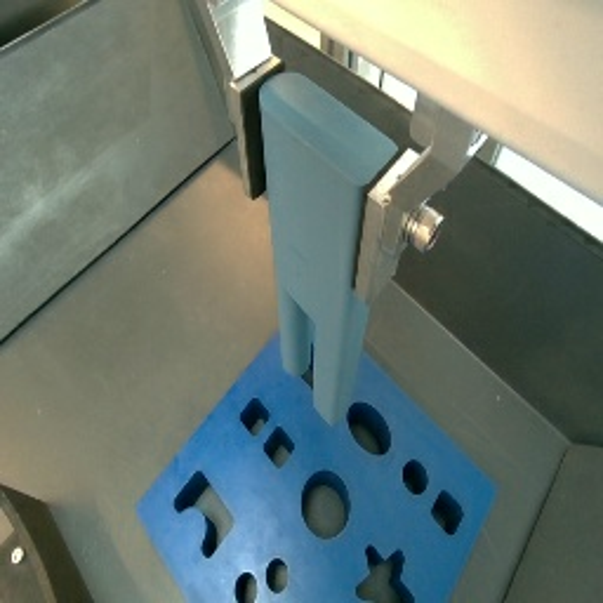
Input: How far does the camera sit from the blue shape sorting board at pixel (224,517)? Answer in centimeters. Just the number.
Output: 36.5
